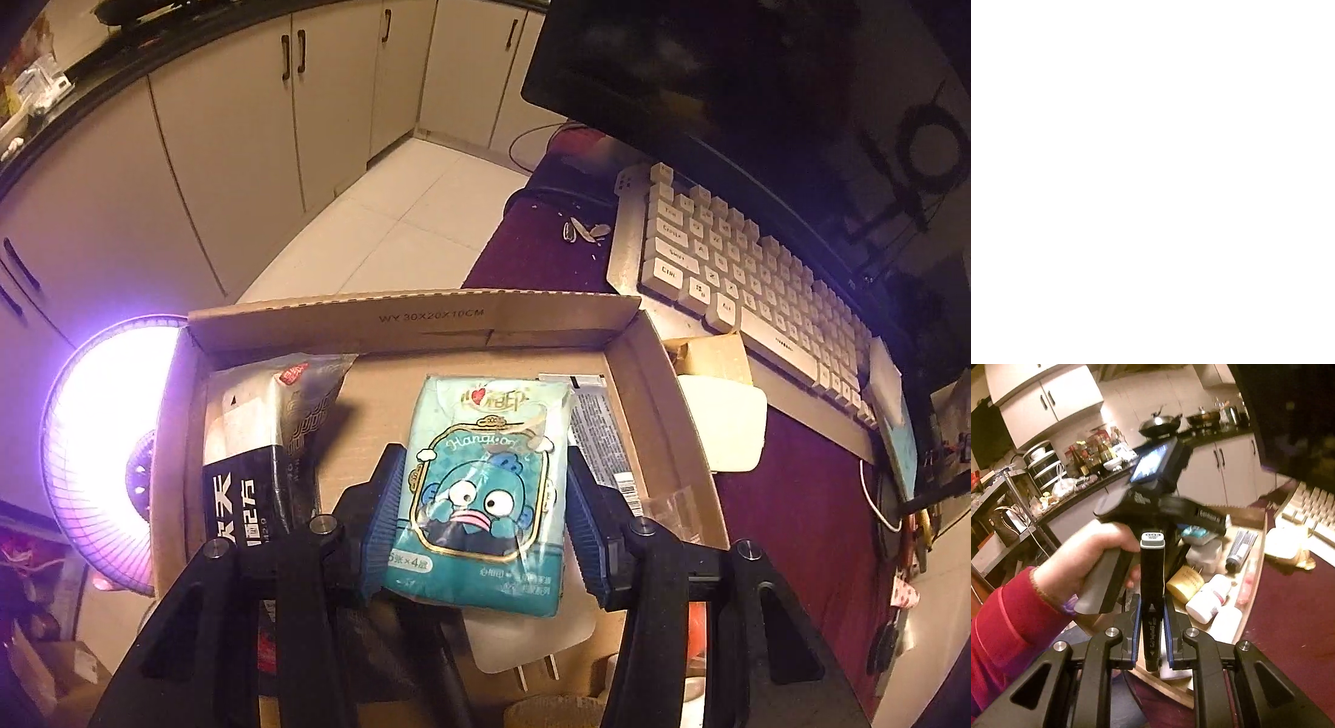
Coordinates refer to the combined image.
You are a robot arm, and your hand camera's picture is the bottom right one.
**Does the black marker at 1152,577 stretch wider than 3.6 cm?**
Nope.

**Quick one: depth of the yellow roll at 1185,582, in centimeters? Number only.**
20.0

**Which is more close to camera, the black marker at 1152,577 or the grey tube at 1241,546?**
black marker

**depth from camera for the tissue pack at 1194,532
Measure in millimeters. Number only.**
257

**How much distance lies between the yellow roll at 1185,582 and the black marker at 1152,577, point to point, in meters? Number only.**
0.110

